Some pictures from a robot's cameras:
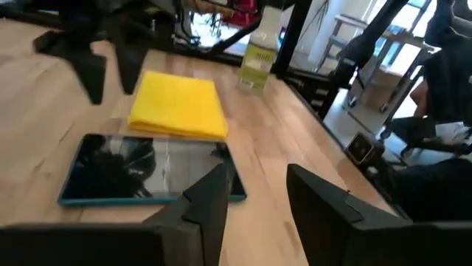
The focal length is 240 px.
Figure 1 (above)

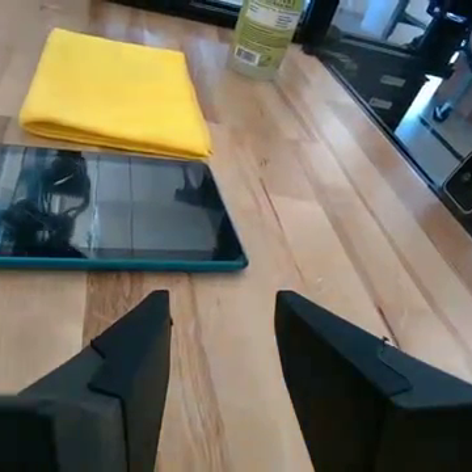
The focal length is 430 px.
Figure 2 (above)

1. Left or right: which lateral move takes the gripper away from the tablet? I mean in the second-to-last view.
right
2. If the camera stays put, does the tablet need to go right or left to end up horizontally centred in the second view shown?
right
